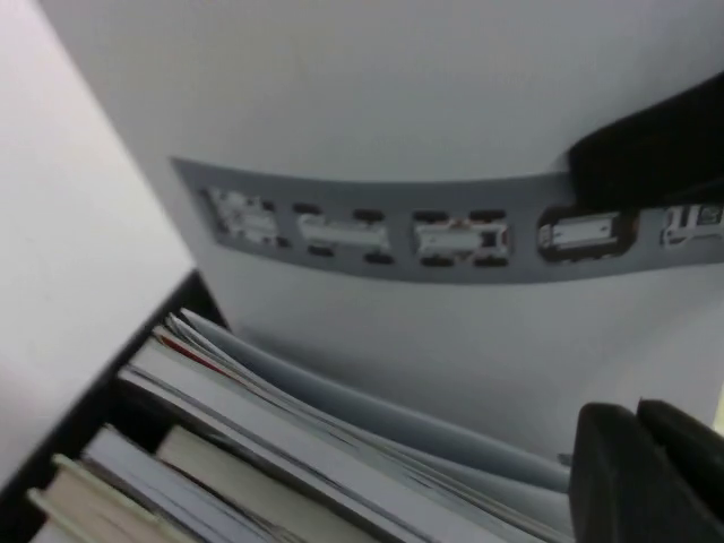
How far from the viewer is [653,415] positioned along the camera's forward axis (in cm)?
10.7

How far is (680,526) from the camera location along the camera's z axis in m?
0.08

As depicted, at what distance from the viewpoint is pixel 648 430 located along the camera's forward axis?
4.01 inches

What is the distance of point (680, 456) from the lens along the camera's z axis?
0.10m

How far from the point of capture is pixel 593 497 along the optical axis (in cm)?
10.5
